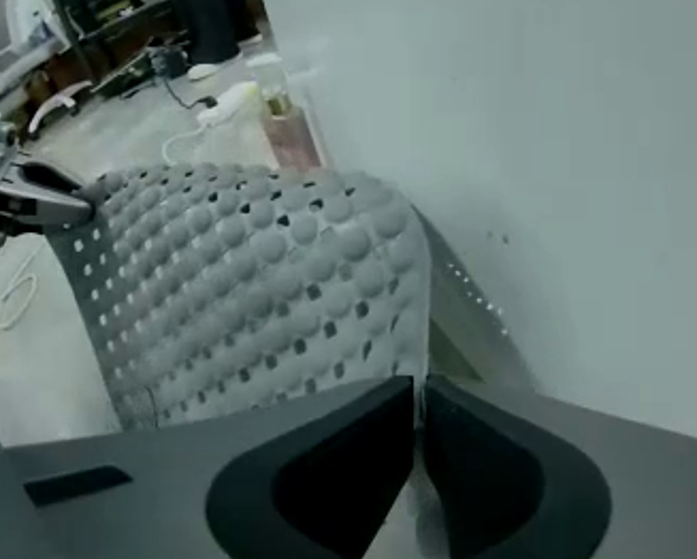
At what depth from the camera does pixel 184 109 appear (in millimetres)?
977

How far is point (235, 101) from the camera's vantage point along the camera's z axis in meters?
0.870

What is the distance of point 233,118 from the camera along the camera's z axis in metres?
0.836

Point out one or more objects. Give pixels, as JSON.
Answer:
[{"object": "mat", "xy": [252, 289]}]

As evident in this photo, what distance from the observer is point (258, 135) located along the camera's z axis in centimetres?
73.7

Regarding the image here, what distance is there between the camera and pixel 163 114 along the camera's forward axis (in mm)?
1004

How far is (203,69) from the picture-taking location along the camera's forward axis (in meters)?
1.254

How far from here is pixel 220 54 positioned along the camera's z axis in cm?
126.7

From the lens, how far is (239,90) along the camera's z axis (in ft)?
2.949
